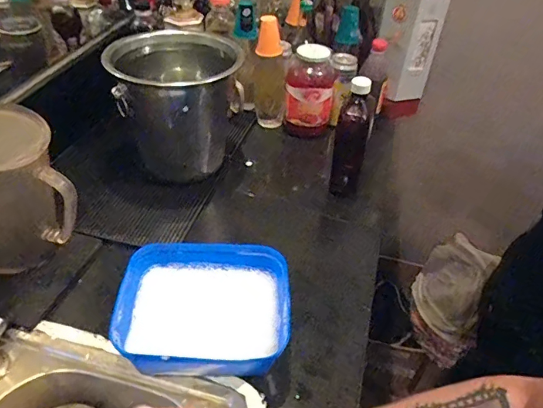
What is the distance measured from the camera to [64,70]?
0.723 meters

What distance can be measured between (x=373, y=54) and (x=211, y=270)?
625mm

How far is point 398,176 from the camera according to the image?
130.8cm

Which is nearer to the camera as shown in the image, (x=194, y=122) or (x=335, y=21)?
(x=194, y=122)

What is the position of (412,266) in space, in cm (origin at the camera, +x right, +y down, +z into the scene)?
(49.6, 21.7, 153.3)

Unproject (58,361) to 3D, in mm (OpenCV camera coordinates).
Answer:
(-263, 194, 541)

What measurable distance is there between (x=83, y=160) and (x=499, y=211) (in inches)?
44.83

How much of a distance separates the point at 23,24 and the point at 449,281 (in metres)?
1.241

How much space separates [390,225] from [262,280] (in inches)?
37.73

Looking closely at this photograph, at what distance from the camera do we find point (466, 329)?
1139mm

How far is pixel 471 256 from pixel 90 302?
0.891m

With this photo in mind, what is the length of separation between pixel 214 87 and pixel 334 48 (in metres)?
0.372

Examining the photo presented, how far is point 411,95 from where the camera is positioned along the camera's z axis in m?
1.031

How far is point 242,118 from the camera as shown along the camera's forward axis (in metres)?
0.978

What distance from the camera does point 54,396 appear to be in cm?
56.2

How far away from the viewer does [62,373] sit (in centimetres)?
53.4

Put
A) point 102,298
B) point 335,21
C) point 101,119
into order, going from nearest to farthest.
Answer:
point 102,298, point 101,119, point 335,21

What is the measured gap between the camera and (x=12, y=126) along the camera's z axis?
0.528 meters

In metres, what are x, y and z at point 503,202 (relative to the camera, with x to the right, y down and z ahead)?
(0.671, -0.004, 1.262)

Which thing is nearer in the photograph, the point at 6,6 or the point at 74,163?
the point at 74,163

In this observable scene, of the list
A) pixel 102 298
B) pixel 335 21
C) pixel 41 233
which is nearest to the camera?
pixel 41 233

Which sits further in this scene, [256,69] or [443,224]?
[443,224]

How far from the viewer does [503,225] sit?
4.327 feet
